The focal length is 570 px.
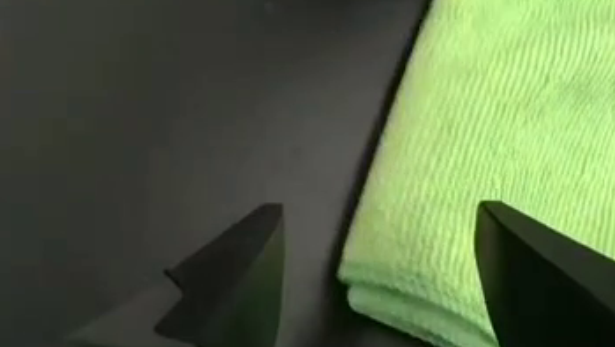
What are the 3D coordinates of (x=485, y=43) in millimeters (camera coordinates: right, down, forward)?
(52, -38, 163)

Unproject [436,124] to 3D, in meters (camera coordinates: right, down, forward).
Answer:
(0.035, -0.013, 0.154)

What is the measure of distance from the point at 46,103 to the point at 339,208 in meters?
0.08

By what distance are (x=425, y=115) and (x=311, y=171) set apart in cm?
3.5

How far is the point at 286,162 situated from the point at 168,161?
0.102 feet

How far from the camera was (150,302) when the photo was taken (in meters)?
0.07

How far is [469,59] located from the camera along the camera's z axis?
161 mm

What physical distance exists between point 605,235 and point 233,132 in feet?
0.35

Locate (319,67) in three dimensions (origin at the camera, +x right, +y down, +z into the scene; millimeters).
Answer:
(4, -31, 168)

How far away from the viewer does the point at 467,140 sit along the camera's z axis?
0.502 ft

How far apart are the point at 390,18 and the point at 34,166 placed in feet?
0.36

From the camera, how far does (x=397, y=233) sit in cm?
14.4

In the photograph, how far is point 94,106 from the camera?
0.490 feet

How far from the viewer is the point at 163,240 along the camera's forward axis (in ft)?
0.47

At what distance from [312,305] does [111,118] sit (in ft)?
0.23

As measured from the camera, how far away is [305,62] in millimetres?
167

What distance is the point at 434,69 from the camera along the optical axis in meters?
0.16

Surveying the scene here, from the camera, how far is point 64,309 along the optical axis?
5.34 inches
